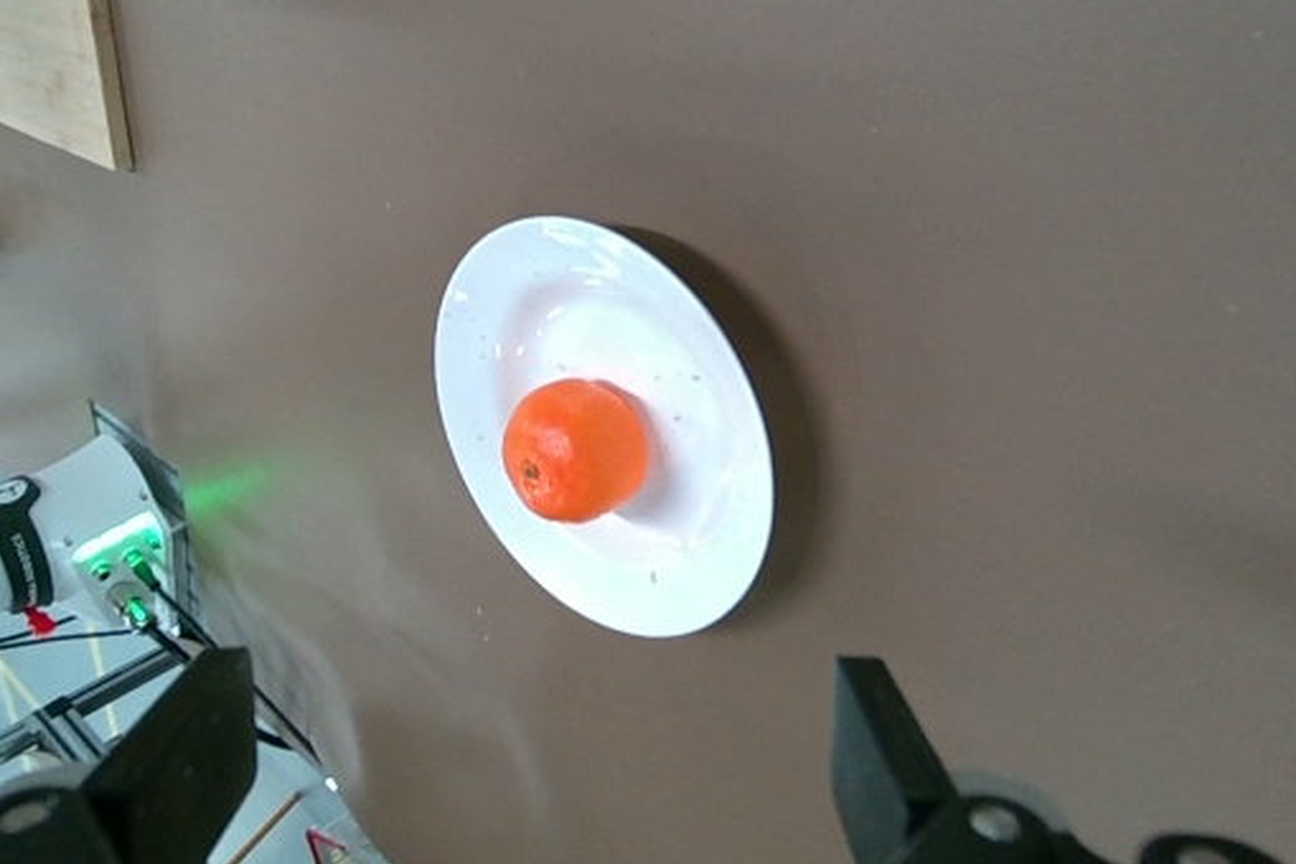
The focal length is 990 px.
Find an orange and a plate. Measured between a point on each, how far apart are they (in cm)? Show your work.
Orange: pixel (573, 440), depth ≈ 47.7 cm
Plate: pixel (550, 301), depth ≈ 52.0 cm
Offset in the image plane ≈ 7.0 cm
Depth offset = 52.0 - 47.7 = 4.3 cm
Distance = √(offset in the image plane² + depth offset²) = √(7.0² + 4.3²) = 8.2 cm
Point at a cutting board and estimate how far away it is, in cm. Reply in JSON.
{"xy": [47, 80], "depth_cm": 86.0}
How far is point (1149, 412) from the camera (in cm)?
35.0
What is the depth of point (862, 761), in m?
0.130
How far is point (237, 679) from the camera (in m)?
0.142
